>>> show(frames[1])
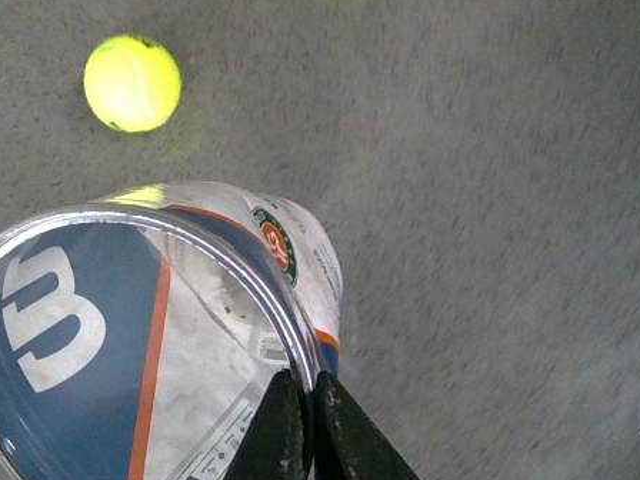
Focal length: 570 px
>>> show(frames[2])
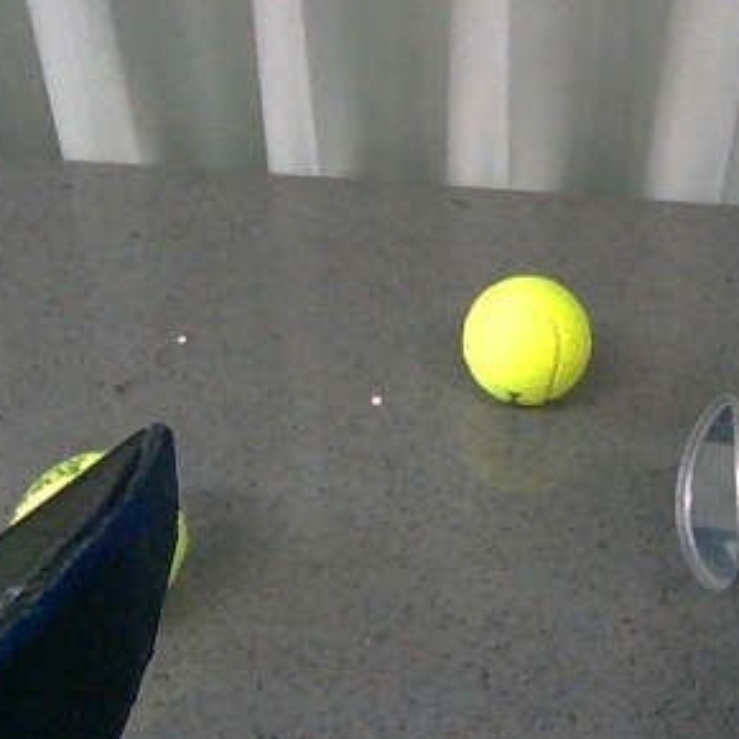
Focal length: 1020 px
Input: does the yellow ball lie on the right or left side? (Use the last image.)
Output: right
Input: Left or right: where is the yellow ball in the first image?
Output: left
